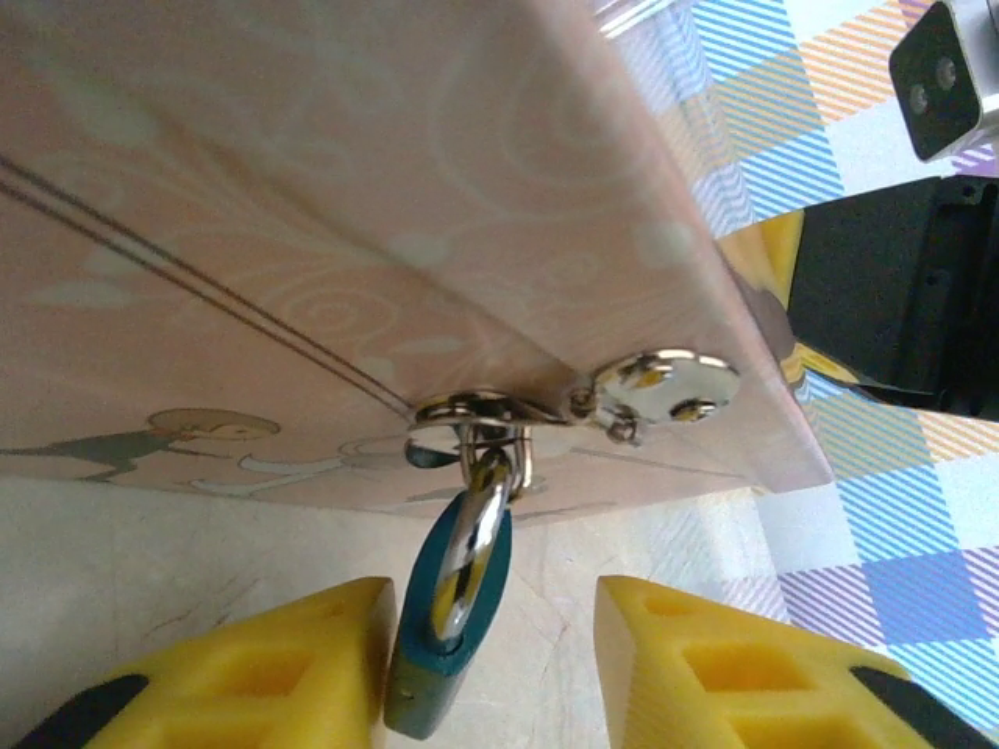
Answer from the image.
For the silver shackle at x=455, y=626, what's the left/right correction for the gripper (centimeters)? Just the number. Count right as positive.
-0.5
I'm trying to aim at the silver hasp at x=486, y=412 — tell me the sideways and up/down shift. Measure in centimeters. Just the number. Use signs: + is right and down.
-0.1, -3.5
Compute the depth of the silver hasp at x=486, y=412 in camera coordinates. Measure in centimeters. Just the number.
7.6
